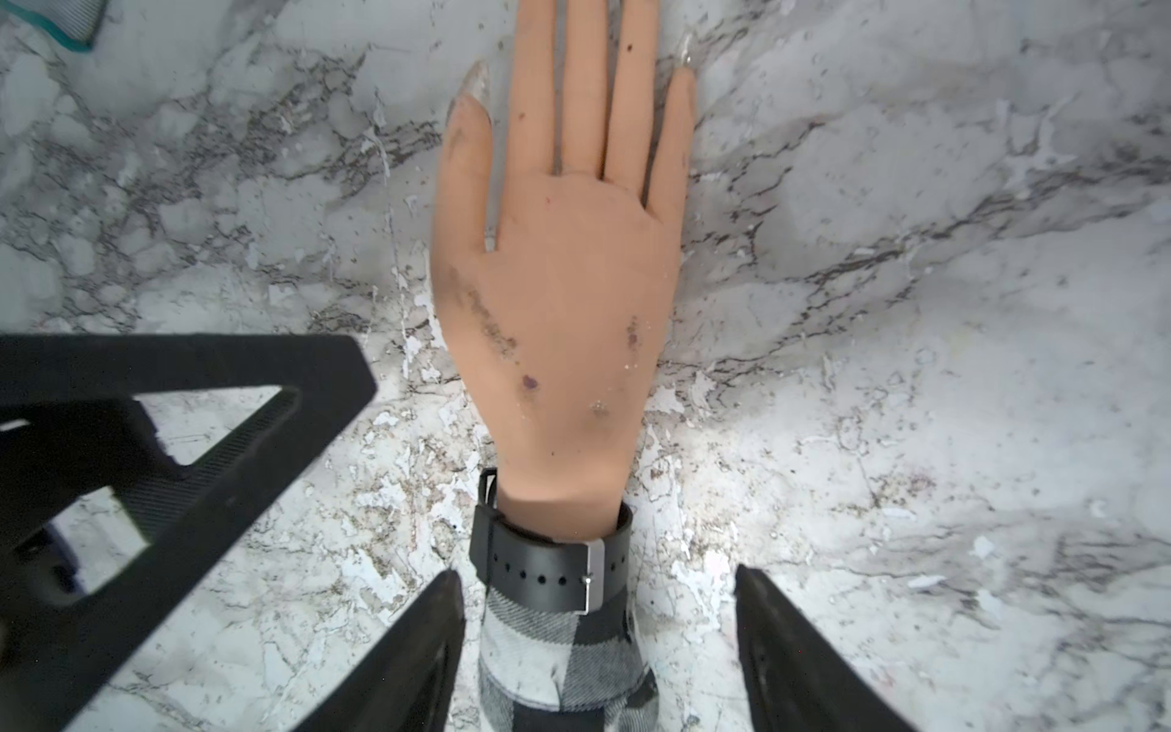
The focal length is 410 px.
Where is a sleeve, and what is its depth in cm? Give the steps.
Pixel: (567, 677)
Opposite edges: (479, 660), (644, 660)
Size in pixels = 644 − 479 = 165 px
Actual size ≈ 5.8 cm
Distance = focal length × actual size ÷ size in pixels = 410 × 5.8 ÷ 165 = 14.4 cm
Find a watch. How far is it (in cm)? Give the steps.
Pixel: (551, 575)
Opposite edges: (472, 528), (628, 568)
Size in pixels = √((628 − 472)² + (568 − 528)²) = 161 px
Actual size ≈ 5.6 cm
Distance = focal length × actual size ÷ size in pixels = 410 × 5.6 ÷ 161 = 14.3 cm
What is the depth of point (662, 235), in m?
0.145
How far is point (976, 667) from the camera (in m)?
0.151
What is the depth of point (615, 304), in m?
0.138
